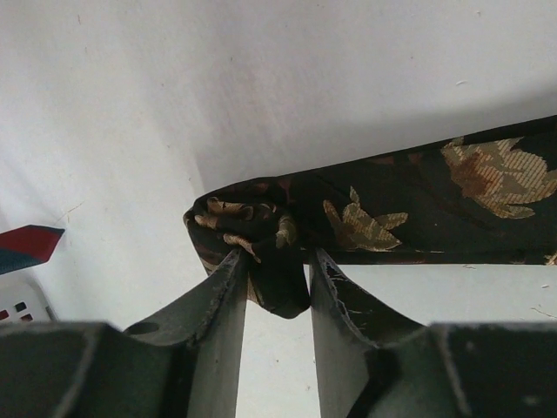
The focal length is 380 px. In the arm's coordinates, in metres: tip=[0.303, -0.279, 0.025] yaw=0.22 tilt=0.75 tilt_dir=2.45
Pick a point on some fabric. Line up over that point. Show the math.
Fabric: pixel (524, 193)
Where the gripper would land: (297, 241)
Gap right in the image ≈ 0.078 m
Gap up in the image ≈ 0.035 m
Image right, in the arm's axes = (cos(yaw), sin(yaw)) = (cos(0.22), sin(0.22)) = (0.976, 0.218)
Image up, in the arm's axes = (-sin(yaw), cos(yaw)) = (-0.218, 0.976)
Move = gap right × image right + gap up × image up = 0.078 × (0.976, 0.218) + 0.035 × (-0.218, 0.976) = (0.068, 0.051) m
Goal = tip + move = (0.303, -0.279) + (0.068, 0.051) = (0.371, -0.228) m
Distance to move = √(0.068² + 0.051²) = 0.085 m
Lined up already (within 0.02 m)? 0.085 ≥ 0.02, so no
